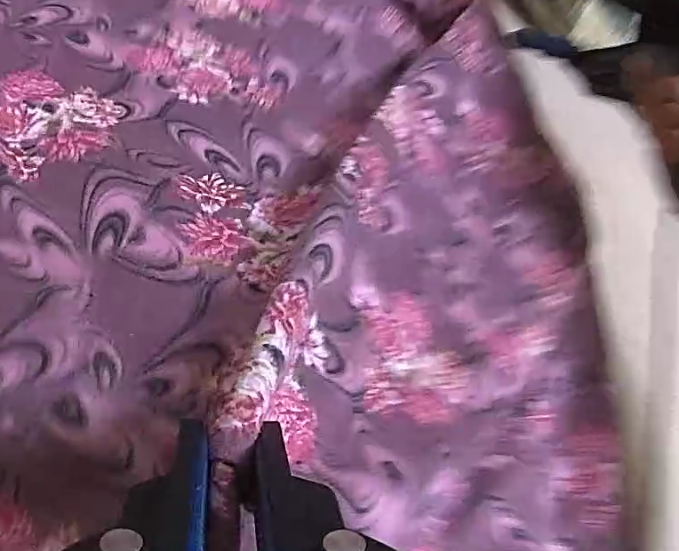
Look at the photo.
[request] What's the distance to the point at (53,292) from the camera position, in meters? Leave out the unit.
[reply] 0.164
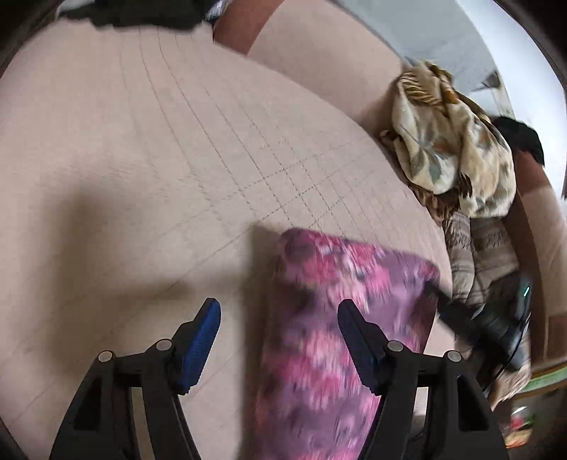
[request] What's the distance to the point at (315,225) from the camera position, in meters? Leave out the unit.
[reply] 0.236
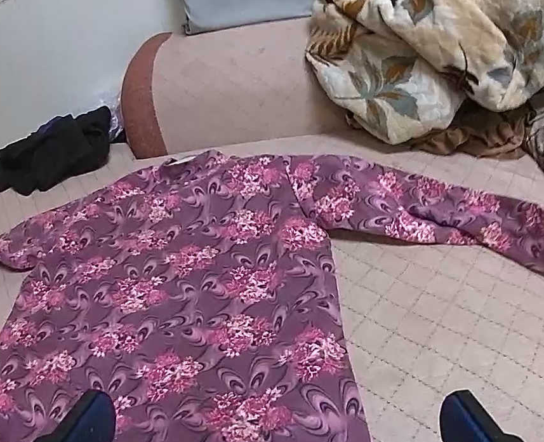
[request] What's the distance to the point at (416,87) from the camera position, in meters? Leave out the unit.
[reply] 0.574
